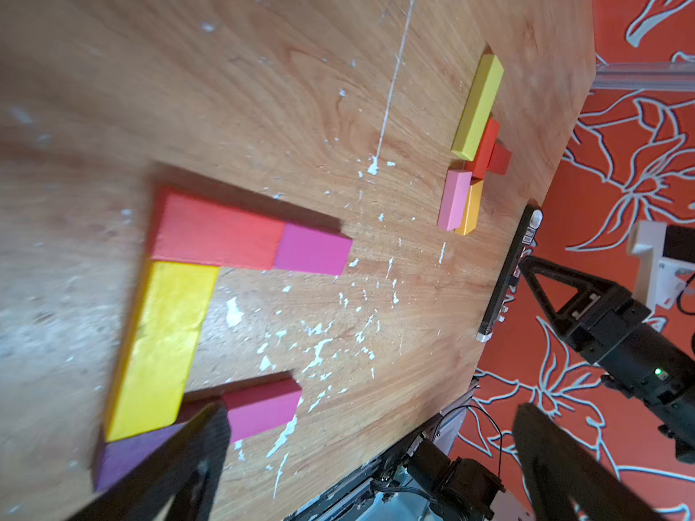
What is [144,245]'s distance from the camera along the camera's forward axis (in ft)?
0.476

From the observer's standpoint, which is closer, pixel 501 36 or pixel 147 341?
pixel 147 341

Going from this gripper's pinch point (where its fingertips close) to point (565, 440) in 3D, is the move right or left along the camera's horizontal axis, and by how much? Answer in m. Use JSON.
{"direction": "right", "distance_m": 0.048}

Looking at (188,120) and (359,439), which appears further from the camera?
(359,439)

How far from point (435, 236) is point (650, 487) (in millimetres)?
662

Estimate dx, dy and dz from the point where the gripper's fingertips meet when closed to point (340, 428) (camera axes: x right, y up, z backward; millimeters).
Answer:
(-13, -126, -234)

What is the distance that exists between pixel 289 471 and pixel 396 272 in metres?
0.208

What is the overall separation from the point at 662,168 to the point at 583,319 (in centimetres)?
53.1

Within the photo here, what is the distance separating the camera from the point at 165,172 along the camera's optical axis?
14.0 centimetres

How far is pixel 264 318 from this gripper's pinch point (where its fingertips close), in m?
0.128

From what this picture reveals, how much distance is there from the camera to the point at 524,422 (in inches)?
3.37

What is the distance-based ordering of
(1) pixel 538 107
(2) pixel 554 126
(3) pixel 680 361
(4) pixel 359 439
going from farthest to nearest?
(2) pixel 554 126
(1) pixel 538 107
(4) pixel 359 439
(3) pixel 680 361

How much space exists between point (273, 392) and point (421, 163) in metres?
0.220

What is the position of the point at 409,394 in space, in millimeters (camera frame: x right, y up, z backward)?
(95, -187, -437)

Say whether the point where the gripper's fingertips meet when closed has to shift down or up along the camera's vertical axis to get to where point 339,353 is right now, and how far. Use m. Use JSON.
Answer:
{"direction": "down", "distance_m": 0.034}

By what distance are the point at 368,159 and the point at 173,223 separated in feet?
0.447

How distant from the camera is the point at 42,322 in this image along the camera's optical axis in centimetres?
13.2

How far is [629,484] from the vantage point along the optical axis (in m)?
0.538

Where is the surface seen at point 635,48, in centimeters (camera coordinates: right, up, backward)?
(54.5, 37.6, -49.9)

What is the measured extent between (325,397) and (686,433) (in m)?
0.317

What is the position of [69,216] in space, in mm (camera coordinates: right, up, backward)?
(-110, 17, -125)

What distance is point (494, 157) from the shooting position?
1.092ft

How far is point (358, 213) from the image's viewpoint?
232 millimetres

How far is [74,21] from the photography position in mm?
107

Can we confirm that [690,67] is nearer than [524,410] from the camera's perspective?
No

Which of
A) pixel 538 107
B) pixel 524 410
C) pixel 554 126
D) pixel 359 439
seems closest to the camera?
pixel 524 410

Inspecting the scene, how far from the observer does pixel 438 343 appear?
1.469ft
